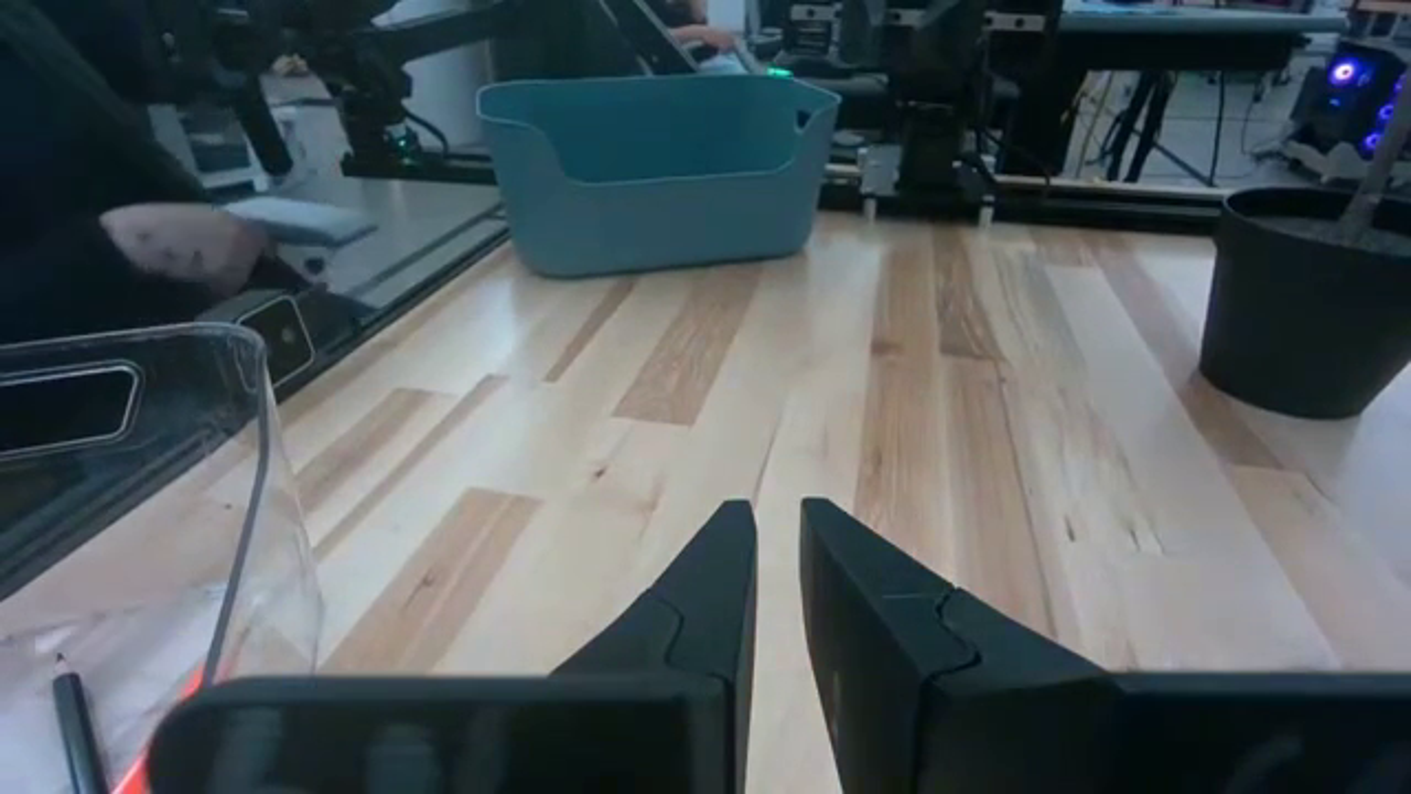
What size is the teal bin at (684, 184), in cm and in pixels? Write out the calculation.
Actual size ≈ 24.5 cm
Opposite edges: (499, 181), (823, 168)
Apparent size = sqrt((823 - 499)^2 + (181 - 168)^2) = 324 px
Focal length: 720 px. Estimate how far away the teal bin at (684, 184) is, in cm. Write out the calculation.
Depth = focal length * actual size / apparent size = 720 * 24.5 / 324 = 54.4 cm
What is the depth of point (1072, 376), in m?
0.429
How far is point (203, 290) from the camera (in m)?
0.407
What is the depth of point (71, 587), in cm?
28.4
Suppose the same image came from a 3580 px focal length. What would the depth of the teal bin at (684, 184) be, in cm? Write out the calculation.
Depth = focal length * actual size / apparent size = 3580 * 24.5 / 324 = 270.7 cm
